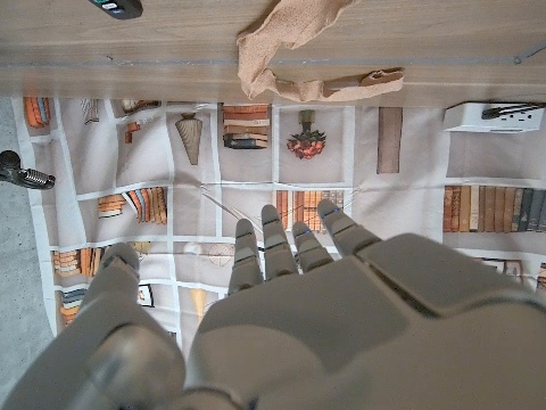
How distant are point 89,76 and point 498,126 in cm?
86.5

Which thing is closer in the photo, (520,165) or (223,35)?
(223,35)

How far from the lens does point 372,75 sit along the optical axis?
443mm

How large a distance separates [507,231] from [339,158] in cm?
40.9

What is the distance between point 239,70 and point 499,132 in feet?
2.020

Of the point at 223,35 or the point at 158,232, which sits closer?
the point at 223,35

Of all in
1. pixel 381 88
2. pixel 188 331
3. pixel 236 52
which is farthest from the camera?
pixel 188 331

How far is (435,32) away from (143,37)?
0.366m

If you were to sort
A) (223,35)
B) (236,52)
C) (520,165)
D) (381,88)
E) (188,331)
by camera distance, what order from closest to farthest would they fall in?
(223,35) < (236,52) < (381,88) < (520,165) < (188,331)

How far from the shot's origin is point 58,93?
2.180ft

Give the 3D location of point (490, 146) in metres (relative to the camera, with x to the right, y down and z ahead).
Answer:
(0.494, -0.123, 0.663)

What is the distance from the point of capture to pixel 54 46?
369 mm

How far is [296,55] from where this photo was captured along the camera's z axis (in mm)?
388

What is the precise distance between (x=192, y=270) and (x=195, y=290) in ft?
0.214

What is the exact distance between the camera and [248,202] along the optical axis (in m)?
0.709

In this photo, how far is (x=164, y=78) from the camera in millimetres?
499

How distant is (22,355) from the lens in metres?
0.850

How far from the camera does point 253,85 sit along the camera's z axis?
15.98 inches

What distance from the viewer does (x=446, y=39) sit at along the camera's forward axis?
33.8 cm

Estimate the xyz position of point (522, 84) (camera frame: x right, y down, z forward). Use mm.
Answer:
(404, -181, 482)

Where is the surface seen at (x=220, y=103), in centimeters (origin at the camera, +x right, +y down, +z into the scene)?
(-14.7, -25.2, 67.5)

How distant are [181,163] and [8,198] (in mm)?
656
